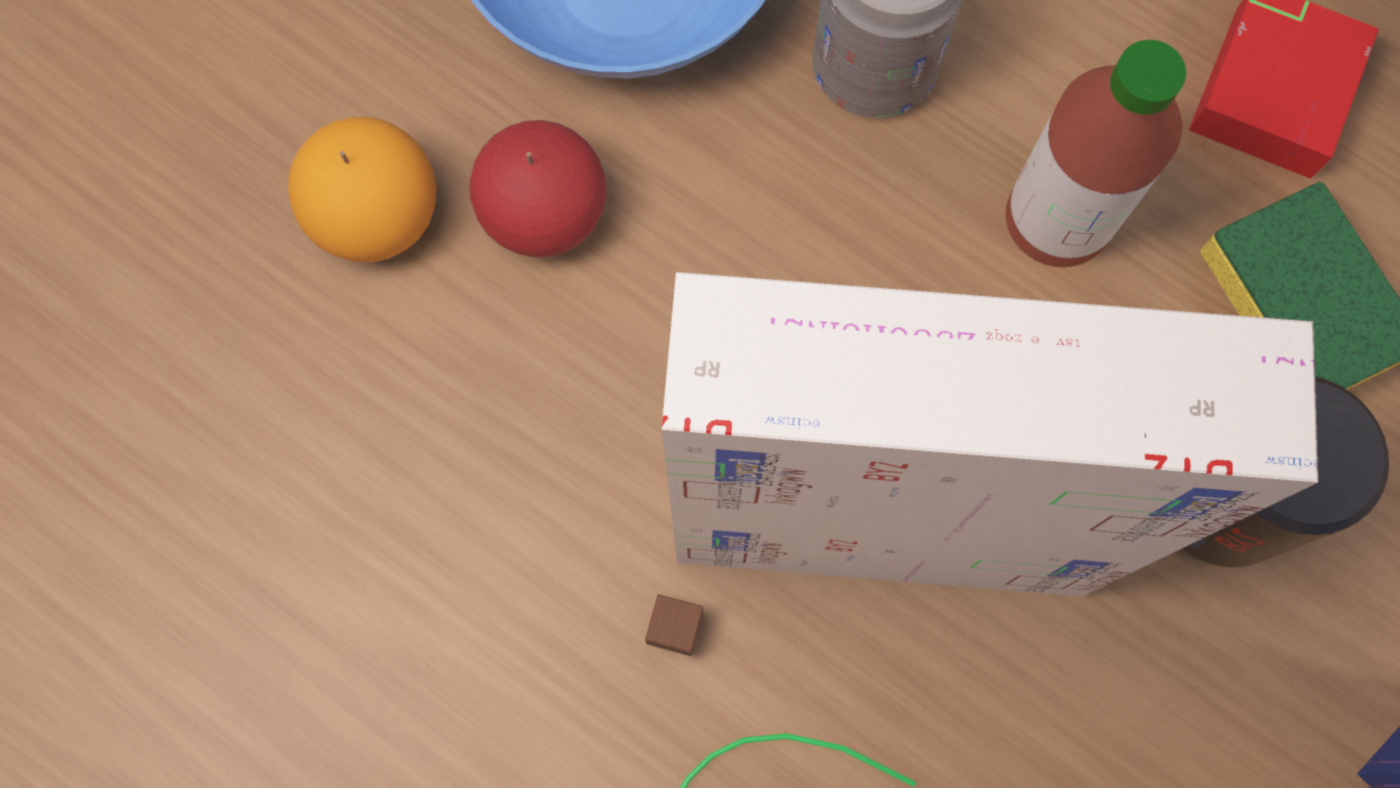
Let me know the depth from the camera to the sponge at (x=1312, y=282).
74.5 centimeters

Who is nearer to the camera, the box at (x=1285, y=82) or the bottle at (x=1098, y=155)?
the bottle

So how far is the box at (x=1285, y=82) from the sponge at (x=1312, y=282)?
11.5 centimeters

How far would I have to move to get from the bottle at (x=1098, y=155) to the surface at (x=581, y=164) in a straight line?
25.6 centimeters

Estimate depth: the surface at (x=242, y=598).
73.1 centimeters

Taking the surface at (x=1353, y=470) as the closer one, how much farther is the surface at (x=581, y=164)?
9.5 centimeters

